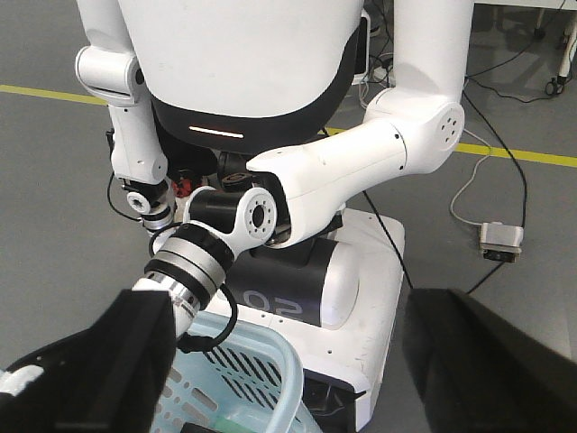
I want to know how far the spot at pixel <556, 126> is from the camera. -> 1846 millimeters or so.
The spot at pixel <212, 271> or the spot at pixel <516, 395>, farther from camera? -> I'd go with the spot at pixel <212, 271>.
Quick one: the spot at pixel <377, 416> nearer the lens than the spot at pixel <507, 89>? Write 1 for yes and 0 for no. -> 1
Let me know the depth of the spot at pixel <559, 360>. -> The camera is 87 millimeters from the spot at pixel <559, 360>.
